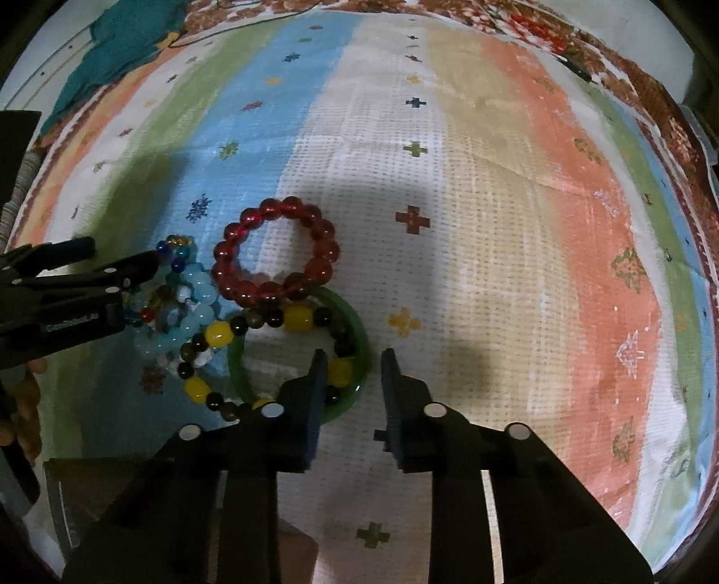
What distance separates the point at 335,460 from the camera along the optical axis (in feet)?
0.378

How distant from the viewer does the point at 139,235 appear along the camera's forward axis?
0.156m

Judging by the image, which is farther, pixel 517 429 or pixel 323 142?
pixel 323 142

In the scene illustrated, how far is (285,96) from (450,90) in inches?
6.04

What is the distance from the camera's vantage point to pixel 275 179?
0.163 m

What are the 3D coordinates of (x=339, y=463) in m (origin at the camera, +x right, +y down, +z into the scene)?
(-0.010, 0.081, 0.115)

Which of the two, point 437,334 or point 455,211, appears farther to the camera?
point 455,211

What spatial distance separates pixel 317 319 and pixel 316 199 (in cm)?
7.3

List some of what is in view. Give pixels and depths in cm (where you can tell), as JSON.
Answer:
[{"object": "smooth green bangle", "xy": [360, 333]}, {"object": "dark red bead bracelet", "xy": [274, 252]}, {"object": "striped cloth", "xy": [494, 202], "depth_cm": 15.5}]

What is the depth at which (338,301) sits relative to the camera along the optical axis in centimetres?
13.4

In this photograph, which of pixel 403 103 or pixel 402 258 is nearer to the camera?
pixel 402 258

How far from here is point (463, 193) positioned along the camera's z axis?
15.7cm

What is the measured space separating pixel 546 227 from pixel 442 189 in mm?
77

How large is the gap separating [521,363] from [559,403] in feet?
0.132

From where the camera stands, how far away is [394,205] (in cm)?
15.4

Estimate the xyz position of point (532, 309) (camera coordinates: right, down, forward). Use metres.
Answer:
(0.099, 0.009, 0.136)

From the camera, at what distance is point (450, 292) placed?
139 mm

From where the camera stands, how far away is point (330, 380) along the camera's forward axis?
12.4 centimetres
